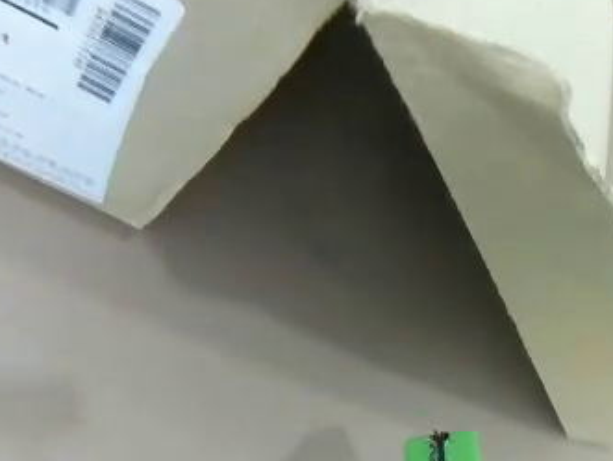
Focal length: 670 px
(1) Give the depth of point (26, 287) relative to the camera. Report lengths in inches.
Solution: 7
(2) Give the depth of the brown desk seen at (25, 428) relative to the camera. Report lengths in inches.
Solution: 6
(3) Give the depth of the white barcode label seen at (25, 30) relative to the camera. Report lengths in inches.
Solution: 4
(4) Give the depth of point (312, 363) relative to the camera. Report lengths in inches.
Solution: 8
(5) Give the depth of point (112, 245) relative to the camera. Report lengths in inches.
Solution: 7
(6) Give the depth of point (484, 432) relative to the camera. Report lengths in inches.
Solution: 9
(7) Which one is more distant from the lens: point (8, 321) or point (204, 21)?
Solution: point (8, 321)
